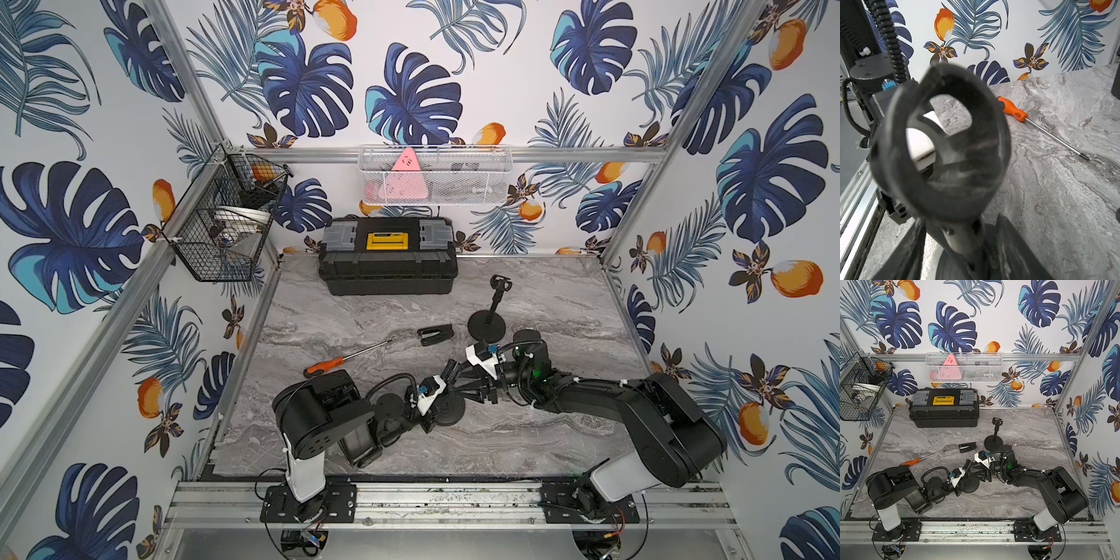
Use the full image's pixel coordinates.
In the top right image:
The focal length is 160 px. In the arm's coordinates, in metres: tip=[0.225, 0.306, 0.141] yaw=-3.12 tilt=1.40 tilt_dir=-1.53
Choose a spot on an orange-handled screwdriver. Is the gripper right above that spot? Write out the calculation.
Orange-handled screwdriver: pixel (1014, 112)
Spot straight below the gripper: (963, 226)
Gap right in the picture: about 0.117 m
Gap up in the picture: about 0.315 m
Picture right, in the arm's axes = (cos(yaw), sin(yaw)) = (cos(-3.12), sin(-3.12)) = (-1.000, -0.022)
Picture up, in the arm's axes = (-sin(yaw), cos(yaw)) = (0.022, -1.000)
Move = gap right * picture right + gap up * picture up = 0.117 * (-1.000, -0.022) + 0.315 * (0.022, -1.000) = (-0.110, -0.318) m
Target = tip + move = (0.225, 0.306) + (-0.110, -0.318) = (0.115, -0.012) m
Distance to move = sqrt((-0.110)^2 + (-0.318)^2) = 0.336 m
Lined up (within 0.02 m)? 0.336 >= 0.02, so no
